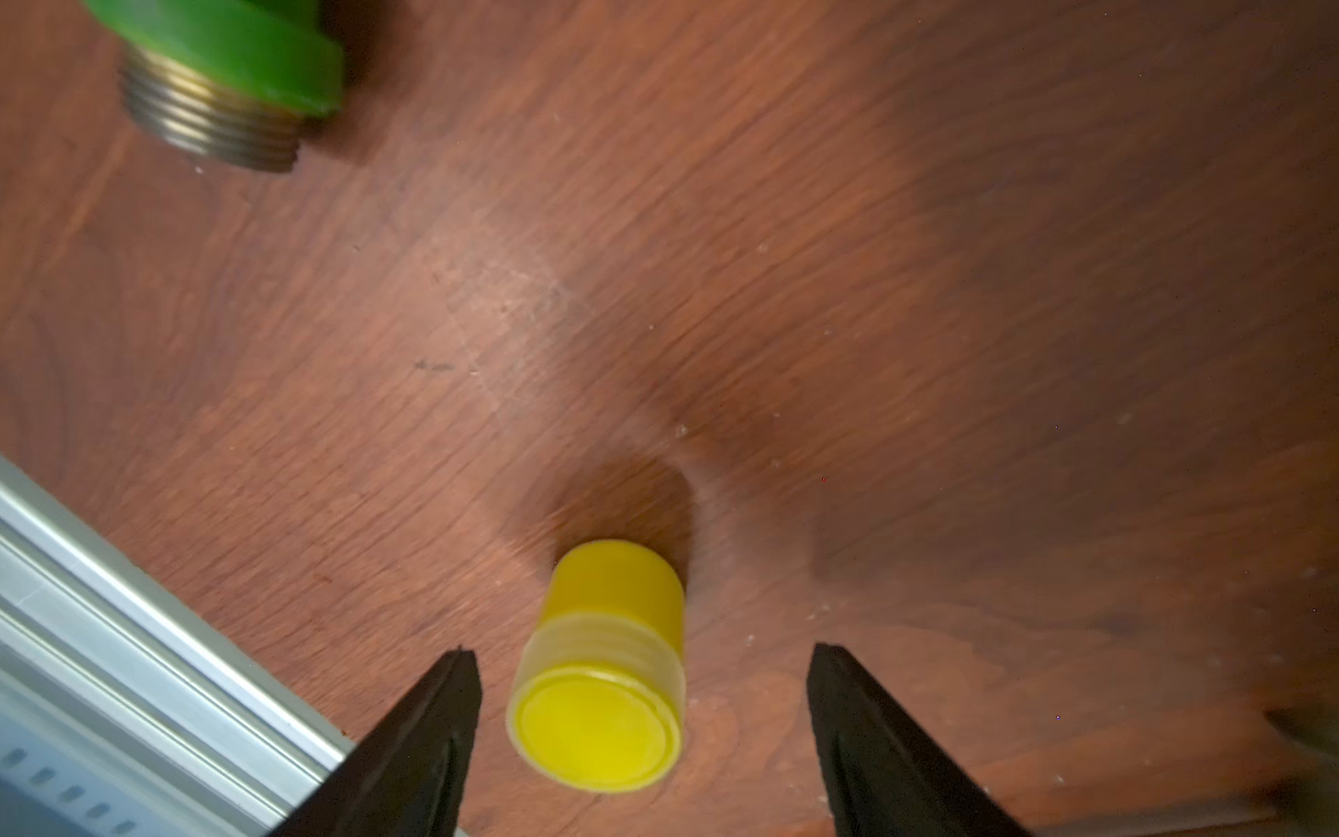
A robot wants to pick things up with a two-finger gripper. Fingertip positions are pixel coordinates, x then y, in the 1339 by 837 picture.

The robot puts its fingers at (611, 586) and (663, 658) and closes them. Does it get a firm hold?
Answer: No

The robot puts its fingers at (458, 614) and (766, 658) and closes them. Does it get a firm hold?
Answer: Yes

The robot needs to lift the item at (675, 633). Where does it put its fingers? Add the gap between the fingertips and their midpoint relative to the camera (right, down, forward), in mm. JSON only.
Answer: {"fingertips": [[492, 607], [729, 654]], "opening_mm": 57, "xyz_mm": [-8, 49, 111]}

